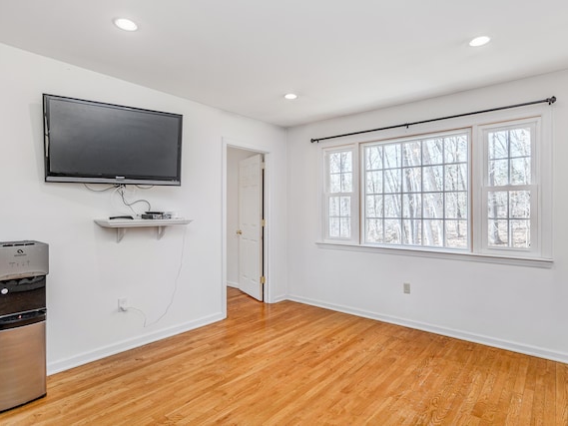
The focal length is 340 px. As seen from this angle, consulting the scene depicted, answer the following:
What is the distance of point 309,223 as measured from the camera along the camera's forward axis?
485 cm

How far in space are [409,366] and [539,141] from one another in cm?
233

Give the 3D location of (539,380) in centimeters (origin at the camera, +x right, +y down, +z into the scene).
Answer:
(198, 130, 265)

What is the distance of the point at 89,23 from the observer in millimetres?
2228

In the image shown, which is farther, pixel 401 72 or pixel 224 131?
pixel 224 131

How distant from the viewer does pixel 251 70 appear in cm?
297

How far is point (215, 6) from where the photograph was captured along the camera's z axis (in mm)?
2037

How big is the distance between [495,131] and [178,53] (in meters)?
3.00

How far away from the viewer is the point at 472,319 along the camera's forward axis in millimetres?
3451

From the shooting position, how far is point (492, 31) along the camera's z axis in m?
2.33

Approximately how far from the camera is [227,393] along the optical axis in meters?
2.47

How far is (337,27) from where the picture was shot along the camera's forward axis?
2.28 m

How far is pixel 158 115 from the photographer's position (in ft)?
10.6

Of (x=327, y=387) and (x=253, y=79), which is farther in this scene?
(x=253, y=79)

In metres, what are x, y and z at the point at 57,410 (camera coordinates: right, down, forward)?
(-1.49, 1.30, 2.26)

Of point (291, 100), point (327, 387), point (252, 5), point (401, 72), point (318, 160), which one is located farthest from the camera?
point (318, 160)

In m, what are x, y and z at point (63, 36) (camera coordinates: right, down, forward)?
(-1.54, -1.23, 2.40)

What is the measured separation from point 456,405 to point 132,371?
8.06ft

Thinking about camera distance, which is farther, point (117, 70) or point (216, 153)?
point (216, 153)

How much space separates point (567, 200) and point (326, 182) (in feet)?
8.48

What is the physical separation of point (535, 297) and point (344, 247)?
2041mm

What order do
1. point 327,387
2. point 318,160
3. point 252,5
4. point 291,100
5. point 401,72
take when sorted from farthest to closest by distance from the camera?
point 318,160 → point 291,100 → point 401,72 → point 327,387 → point 252,5

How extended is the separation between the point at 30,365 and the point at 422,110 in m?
4.19
